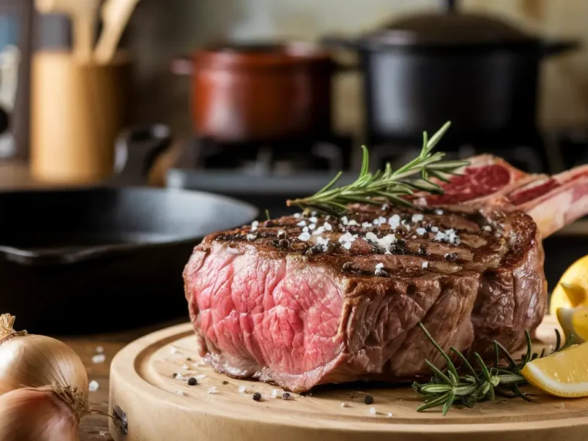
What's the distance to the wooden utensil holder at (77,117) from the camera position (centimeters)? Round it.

183 centimeters.

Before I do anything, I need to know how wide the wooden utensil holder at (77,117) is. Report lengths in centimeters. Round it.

11 centimeters.

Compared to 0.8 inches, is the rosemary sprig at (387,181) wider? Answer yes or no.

Yes.

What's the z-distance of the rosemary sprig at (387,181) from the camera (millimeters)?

1052 millimeters.

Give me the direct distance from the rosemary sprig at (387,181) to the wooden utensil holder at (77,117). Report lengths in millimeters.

861 millimeters.

